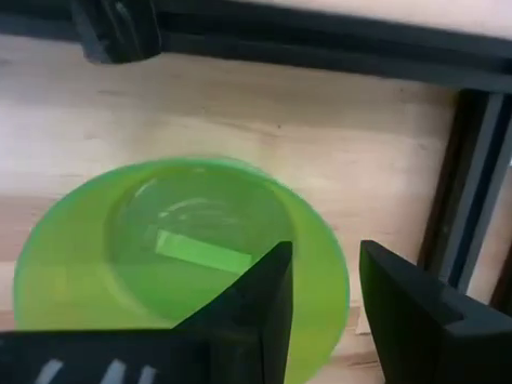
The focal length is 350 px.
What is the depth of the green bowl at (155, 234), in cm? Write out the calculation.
Real size ~ 14.9 cm
Opposite edges: (37, 224), (347, 293)
Apparent size = sqrt((347 - 37)**2 + (293 - 224)**2) = 318 px
Distance = focal length * real size / apparent size = 350 * 14.9 / 318 = 16.4 cm
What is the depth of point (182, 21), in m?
0.120
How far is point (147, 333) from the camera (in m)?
0.035
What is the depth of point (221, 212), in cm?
16.5
